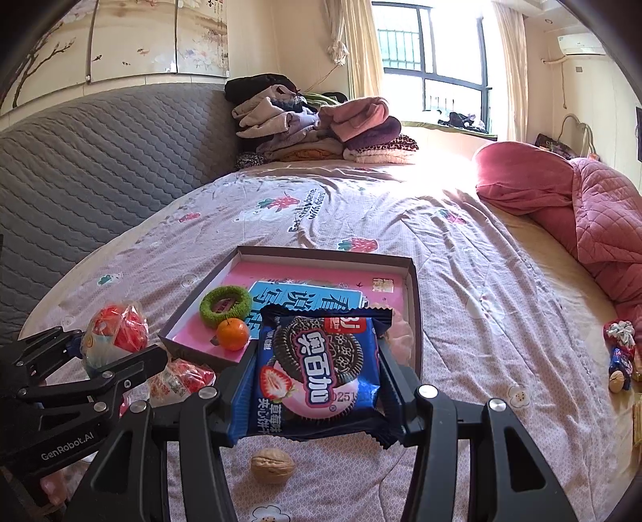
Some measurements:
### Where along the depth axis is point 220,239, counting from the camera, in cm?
around 50 centimetres

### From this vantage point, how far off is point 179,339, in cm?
around 29 centimetres

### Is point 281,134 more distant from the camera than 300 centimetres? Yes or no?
no

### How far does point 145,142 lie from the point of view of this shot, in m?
around 0.67 metres

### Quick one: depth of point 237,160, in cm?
around 125 centimetres

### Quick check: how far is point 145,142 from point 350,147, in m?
around 0.94 metres

